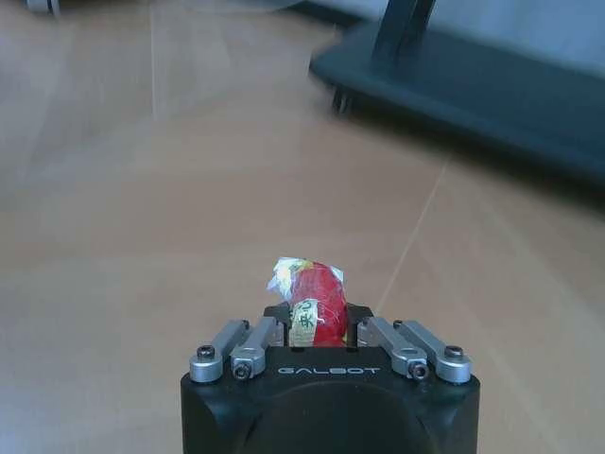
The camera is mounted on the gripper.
Compared with the spot at pixel (489, 257), is the spot at pixel (230, 300) farther from the camera?
(A) No
(B) Yes
(A) No
Is it the spot at pixel (390, 111) or the spot at pixel (181, 246) that's farther from the camera?
(A) the spot at pixel (181, 246)
(B) the spot at pixel (390, 111)
(B) the spot at pixel (390, 111)
Distance between the spot at pixel (511, 316) and the spot at pixel (181, 246) please
(A) 72.6 cm
(B) 34.7 cm
(B) 34.7 cm
What is the depth value of the spot at pixel (584, 300)?
(A) 112.5 cm
(B) 41.1 cm
(C) 68.0 cm
(B) 41.1 cm
The spot at pixel (502, 155) closer than the spot at pixel (511, 316)?
(A) No
(B) Yes
(A) No
Estimate how far the spot at pixel (489, 257) lies from the spot at pixel (230, 300) in the physical scene.
(A) 6.6 cm
(B) 65.0 cm
(C) 30.4 cm
(D) 14.2 cm
(C) 30.4 cm
How far is the spot at pixel (502, 155) from the spot at pixel (584, 300)?
(A) 9.1 cm
(B) 16.0 cm
(C) 28.0 cm
(D) 49.0 cm
(C) 28.0 cm
